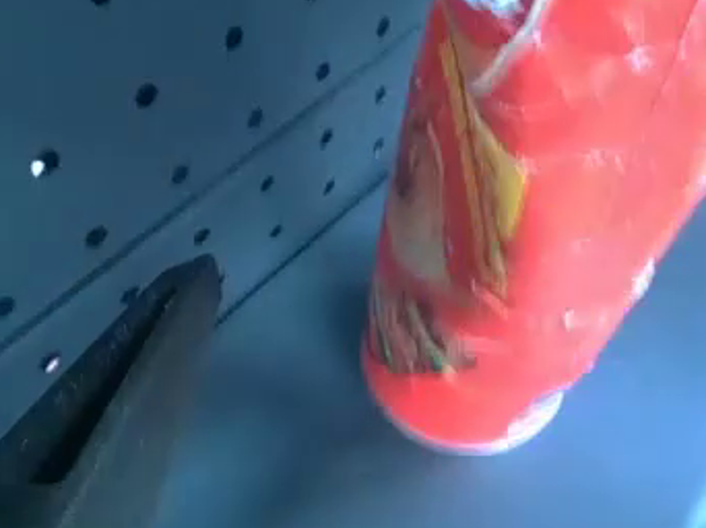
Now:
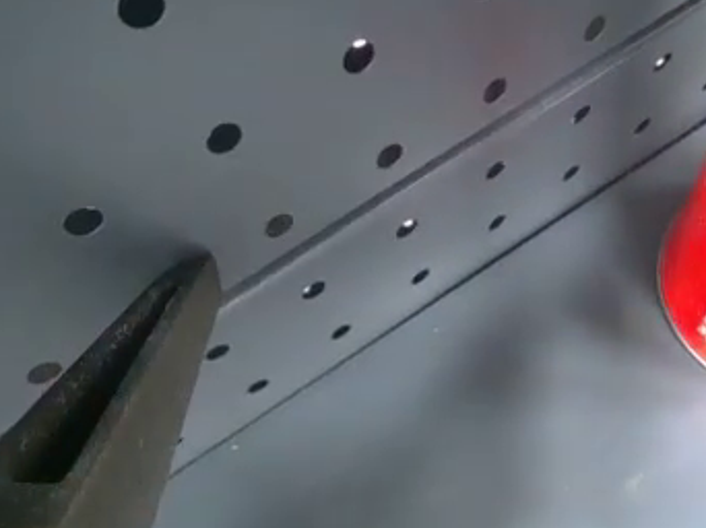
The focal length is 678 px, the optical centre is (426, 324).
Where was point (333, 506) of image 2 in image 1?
out of view
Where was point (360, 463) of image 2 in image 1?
out of view
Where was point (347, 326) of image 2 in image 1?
hidden
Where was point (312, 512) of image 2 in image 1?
out of view
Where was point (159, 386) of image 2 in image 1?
on the gripper
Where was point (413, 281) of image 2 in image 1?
hidden
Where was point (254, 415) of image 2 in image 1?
out of view
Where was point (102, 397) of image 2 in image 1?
on the gripper
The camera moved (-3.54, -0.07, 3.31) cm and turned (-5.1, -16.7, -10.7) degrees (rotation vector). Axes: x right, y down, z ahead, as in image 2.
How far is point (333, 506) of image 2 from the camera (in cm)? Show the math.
In image 1: out of view, so can't triangulate
Depth ≈ 16.8 cm
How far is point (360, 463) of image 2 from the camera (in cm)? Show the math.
In image 1: out of view, so can't triangulate
Depth ≈ 17.1 cm
